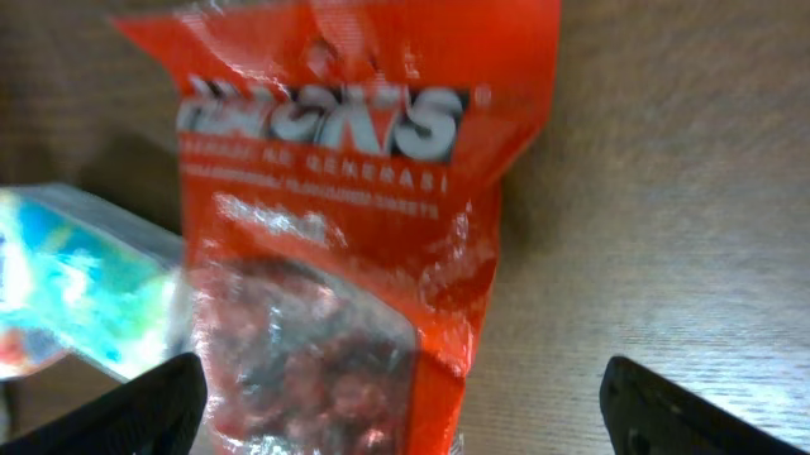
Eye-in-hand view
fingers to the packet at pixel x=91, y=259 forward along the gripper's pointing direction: 1.9 in
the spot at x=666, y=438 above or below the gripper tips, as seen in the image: below
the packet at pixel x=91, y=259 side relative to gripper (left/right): left
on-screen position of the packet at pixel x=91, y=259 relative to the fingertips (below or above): above
